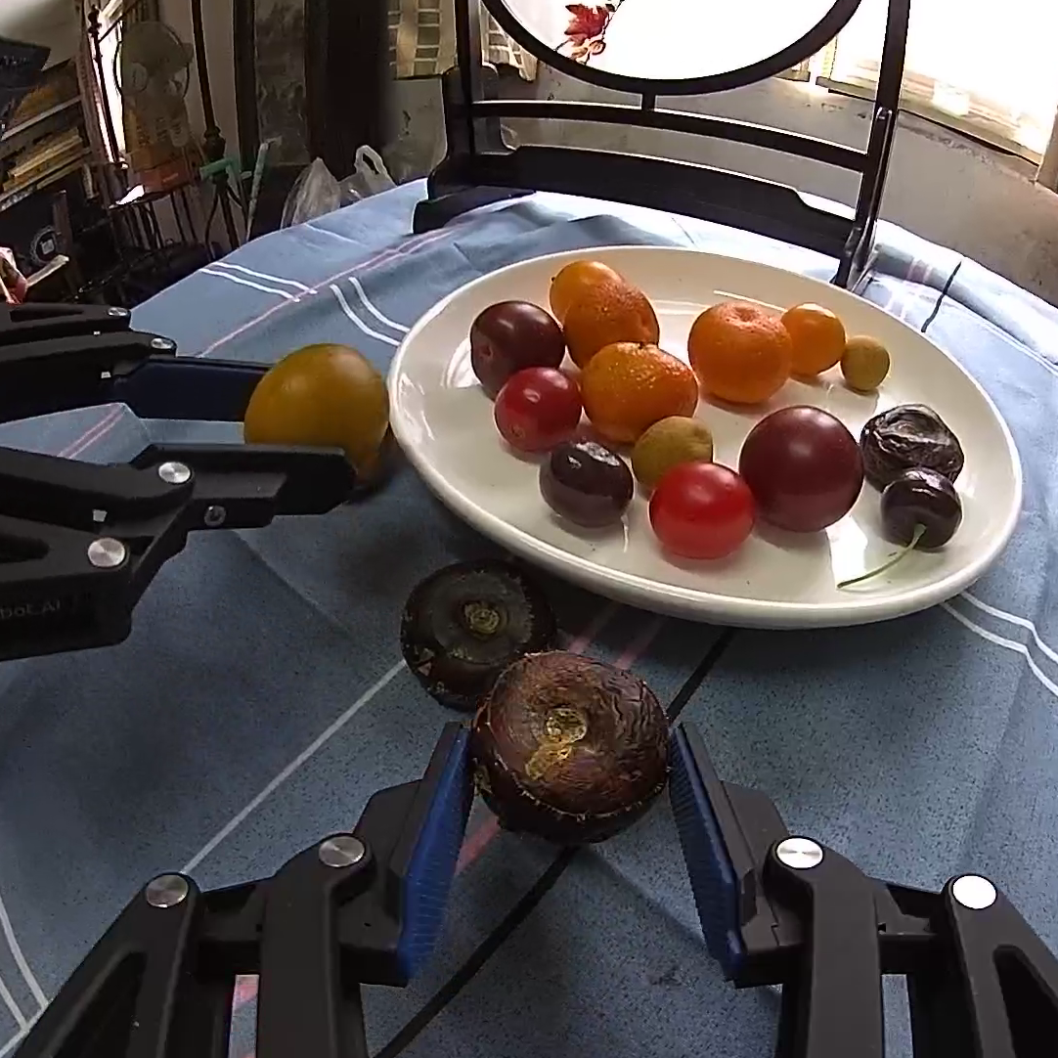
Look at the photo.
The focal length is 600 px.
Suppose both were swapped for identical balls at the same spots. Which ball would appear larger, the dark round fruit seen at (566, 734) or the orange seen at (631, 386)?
the dark round fruit

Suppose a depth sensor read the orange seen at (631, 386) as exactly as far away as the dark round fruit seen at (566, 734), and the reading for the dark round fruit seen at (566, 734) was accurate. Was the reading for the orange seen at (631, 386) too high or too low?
too low

